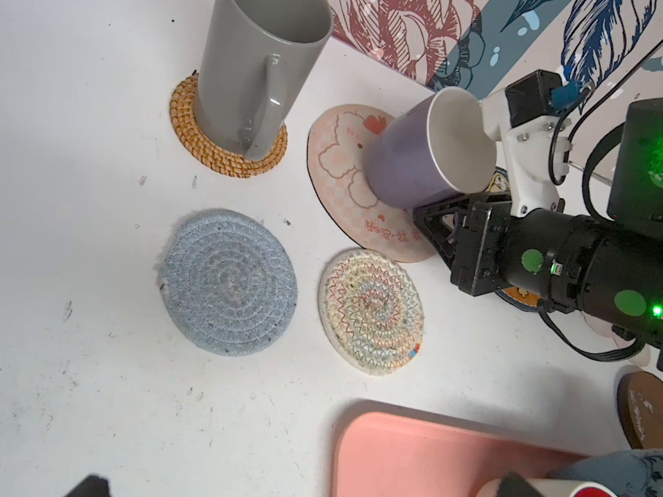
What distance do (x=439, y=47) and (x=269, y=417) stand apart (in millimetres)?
480

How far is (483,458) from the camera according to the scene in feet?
1.134

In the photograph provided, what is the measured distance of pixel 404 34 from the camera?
530 mm

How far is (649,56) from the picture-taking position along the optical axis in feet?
1.814

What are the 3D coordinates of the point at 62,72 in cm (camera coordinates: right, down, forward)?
(-21.4, -13.1, 30.6)

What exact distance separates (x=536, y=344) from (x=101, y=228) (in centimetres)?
42.9

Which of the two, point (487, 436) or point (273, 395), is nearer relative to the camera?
point (273, 395)

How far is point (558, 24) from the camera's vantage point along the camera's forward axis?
52.1 cm

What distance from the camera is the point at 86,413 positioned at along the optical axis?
22.6 cm

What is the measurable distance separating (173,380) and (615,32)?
2.036ft

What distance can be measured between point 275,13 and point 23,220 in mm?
228

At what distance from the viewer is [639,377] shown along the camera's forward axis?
0.486 m

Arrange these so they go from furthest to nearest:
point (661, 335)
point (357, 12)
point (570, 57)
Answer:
point (570, 57) > point (357, 12) > point (661, 335)

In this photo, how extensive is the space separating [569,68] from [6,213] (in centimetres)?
64.9

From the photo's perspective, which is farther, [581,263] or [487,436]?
[487,436]

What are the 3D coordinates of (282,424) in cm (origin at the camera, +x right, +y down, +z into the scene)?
(-3.6, 11.8, 28.0)

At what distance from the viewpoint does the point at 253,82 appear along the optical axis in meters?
0.280

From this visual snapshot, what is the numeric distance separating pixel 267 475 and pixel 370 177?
26.6cm

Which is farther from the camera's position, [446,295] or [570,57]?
[570,57]

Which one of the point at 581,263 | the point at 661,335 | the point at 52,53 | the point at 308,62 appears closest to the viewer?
the point at 661,335

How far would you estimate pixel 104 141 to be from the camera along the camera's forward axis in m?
0.300

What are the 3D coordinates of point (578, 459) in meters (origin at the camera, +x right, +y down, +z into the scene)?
(0.230, 0.186, 0.390)

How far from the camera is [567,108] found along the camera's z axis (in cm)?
28.7
